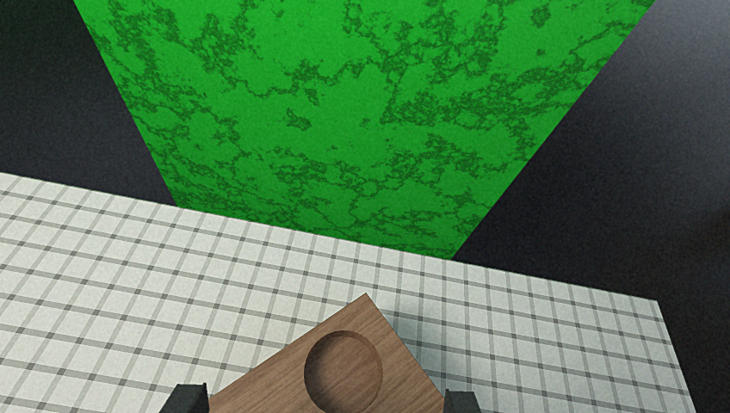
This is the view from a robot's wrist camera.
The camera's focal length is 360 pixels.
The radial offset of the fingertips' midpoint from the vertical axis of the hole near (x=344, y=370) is 2.7 cm.
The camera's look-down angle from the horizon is 55 degrees.
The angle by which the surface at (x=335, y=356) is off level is 0 degrees.
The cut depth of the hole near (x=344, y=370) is 1.4 cm.
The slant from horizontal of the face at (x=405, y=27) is 90 degrees.
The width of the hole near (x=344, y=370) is 4.6 cm.
